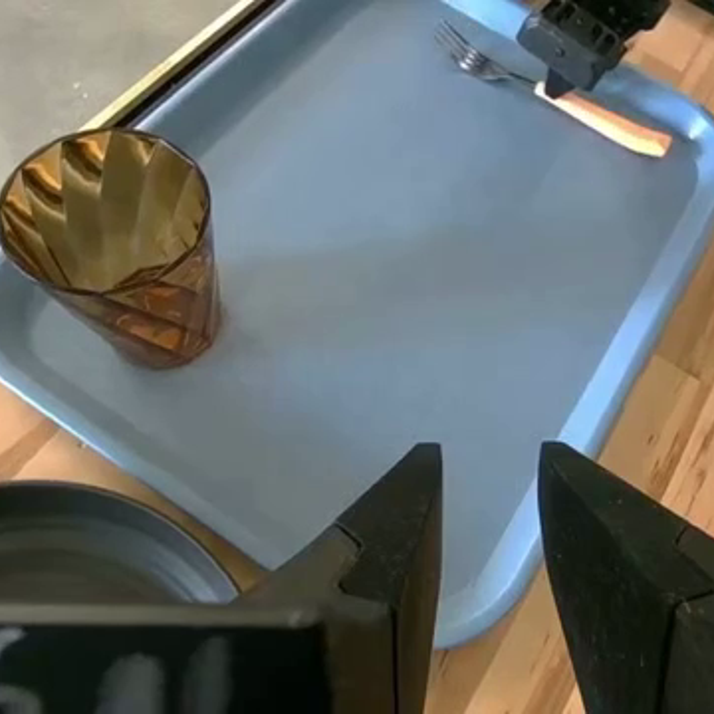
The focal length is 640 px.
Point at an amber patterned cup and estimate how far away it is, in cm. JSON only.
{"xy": [102, 221], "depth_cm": 32.4}
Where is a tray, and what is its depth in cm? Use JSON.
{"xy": [463, 248], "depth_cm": 43.8}
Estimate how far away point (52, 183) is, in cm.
29.3
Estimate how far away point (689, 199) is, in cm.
48.4
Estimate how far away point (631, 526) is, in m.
0.075
